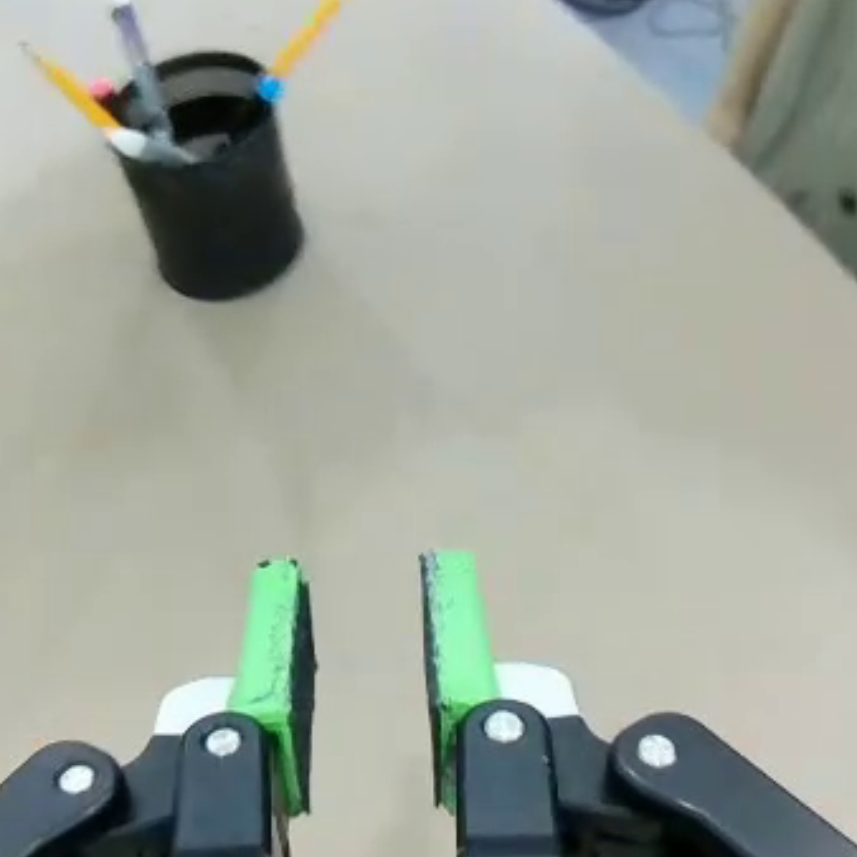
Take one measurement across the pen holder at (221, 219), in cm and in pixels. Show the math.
Actual size ≈ 12.2 cm
Edges: (173, 58), (242, 294)
Size in pixels = √((242 - 173)² + (294 - 58)²) = 246 px
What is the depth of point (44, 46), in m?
0.60
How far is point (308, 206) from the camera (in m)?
0.49
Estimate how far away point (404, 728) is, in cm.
34.4
